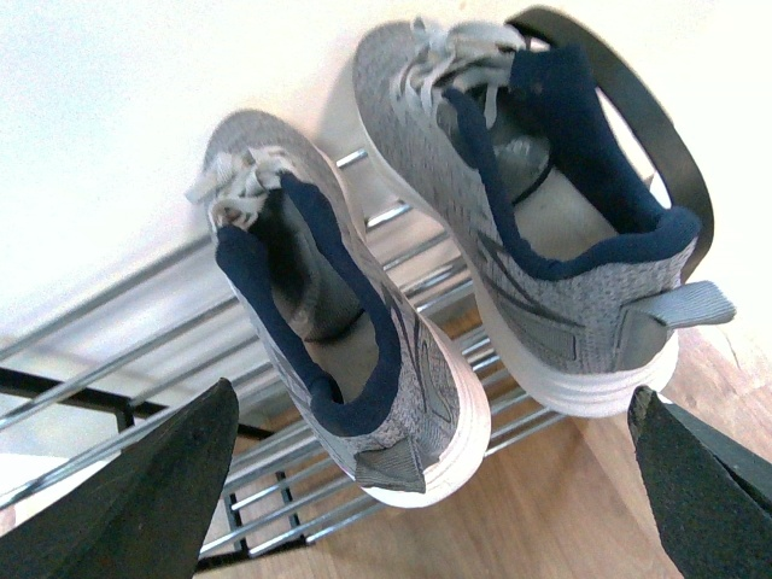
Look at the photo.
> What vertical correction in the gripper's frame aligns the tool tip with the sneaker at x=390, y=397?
down: 3.7 cm
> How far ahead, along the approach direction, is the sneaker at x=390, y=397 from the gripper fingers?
4.2 cm
